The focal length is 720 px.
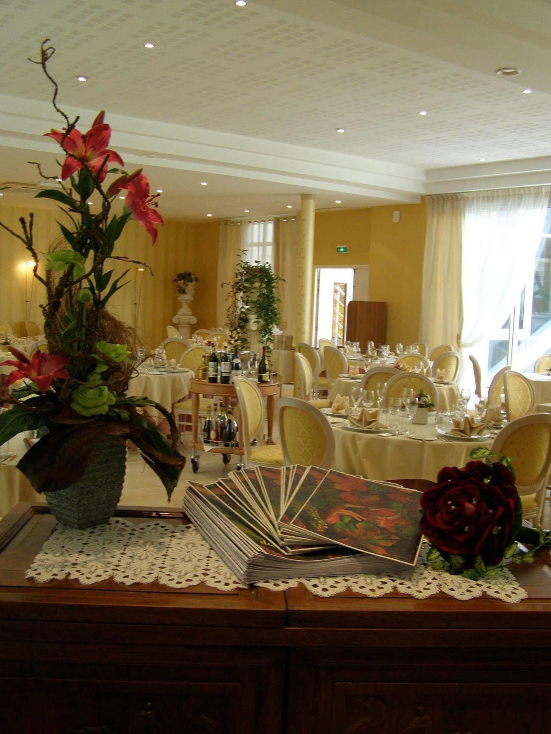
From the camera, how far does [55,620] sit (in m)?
1.03

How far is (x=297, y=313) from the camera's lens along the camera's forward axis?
39.2 feet

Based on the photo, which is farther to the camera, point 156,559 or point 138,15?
point 138,15

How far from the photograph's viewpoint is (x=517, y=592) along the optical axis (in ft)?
3.71

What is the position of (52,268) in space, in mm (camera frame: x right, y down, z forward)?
(-390, -173, 1253)

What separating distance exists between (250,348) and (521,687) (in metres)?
8.19

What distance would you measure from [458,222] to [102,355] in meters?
11.2

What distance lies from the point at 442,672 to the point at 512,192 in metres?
10.9

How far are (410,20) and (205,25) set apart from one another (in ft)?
5.92

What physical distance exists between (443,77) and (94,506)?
643 cm

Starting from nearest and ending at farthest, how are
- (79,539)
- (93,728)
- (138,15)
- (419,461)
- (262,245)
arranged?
1. (93,728)
2. (79,539)
3. (419,461)
4. (138,15)
5. (262,245)

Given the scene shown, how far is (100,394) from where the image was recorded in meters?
1.26

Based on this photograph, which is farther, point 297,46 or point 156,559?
point 297,46

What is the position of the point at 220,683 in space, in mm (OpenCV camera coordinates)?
(-80, 461, 1041)

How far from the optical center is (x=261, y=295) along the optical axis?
10.1 meters

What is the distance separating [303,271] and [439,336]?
256 cm

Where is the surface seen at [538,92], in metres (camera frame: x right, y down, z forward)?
(2.53, -2.65, 6.88)

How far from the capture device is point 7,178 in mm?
11610

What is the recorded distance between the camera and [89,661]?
103cm

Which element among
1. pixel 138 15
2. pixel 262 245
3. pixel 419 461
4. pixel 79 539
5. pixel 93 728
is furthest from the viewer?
pixel 262 245

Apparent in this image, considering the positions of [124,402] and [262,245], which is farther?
[262,245]

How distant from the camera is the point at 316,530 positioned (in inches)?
46.5

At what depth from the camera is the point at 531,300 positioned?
11.2 m
